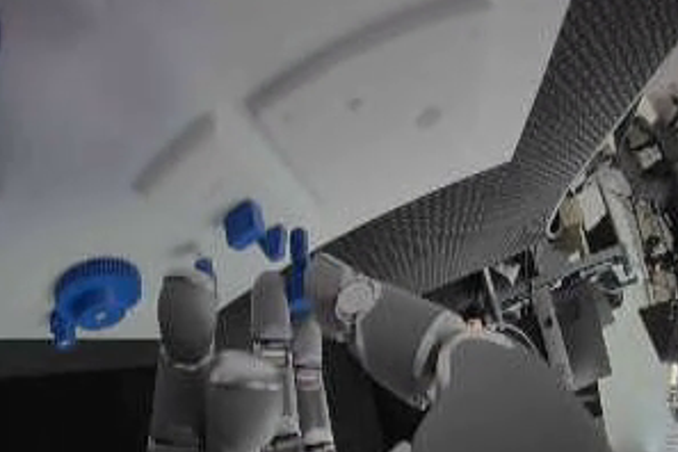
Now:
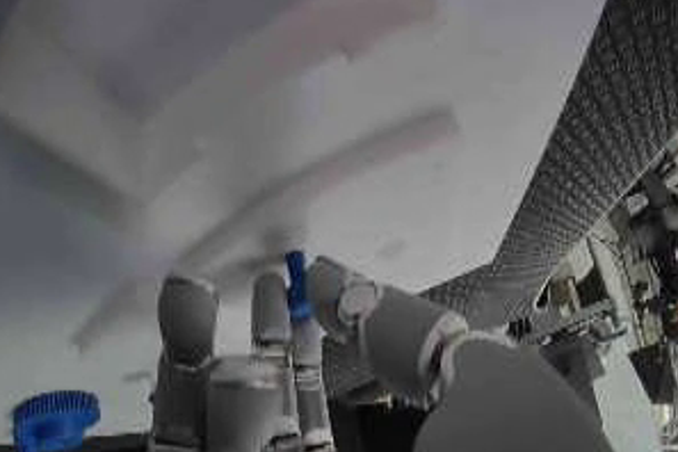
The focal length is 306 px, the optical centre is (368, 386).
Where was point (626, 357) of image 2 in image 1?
[636, 311]
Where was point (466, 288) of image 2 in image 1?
[485, 196]
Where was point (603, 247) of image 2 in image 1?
[616, 199]
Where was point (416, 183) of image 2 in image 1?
[454, 49]
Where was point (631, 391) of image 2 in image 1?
[640, 346]
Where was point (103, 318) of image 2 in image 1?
[167, 153]
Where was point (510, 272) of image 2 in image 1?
[526, 180]
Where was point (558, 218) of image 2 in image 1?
[571, 120]
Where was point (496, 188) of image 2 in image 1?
[517, 71]
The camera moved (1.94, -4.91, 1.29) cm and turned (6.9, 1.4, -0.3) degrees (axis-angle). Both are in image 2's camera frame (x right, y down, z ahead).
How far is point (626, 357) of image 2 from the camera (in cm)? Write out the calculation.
In image 1: (636, 311)
Lens distortion: too large to triangulate
Estimated depth ≈ 237.7 cm
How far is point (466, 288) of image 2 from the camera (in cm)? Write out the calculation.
In image 1: (485, 196)
Lens distortion: too large to triangulate
Estimated depth ≈ 28.9 cm
